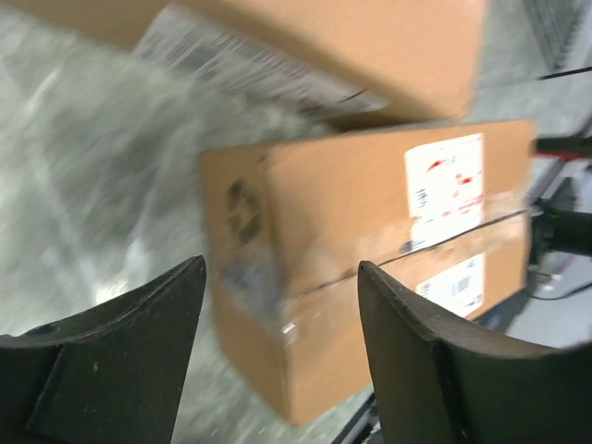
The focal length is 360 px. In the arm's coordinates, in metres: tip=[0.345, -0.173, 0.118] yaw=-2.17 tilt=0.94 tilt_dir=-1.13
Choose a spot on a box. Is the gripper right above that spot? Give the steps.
Box: at (301, 210)
Spot straight below the gripper: (192, 235)
Gap right in the image ≈ 0.024 m
Gap up in the image ≈ 0.022 m
Image right, in the arm's axes = (cos(yaw), sin(yaw)) = (cos(-2.17), sin(-2.17)) = (-0.564, -0.826)
Image up, in the arm's axes = (-sin(yaw), cos(yaw)) = (0.826, -0.564)
Move = gap right × image right + gap up × image up = 0.024 × (-0.564, -0.826) + 0.022 × (0.826, -0.564) = (0.005, -0.032) m
Target = tip + move = (0.345, -0.173) + (0.005, -0.032) = (0.350, -0.205) m
Length of the move = √(0.005² + (-0.032)²) = 0.032 m
Lined up (within 0.02 m)? 0.032 ≥ 0.02, so no
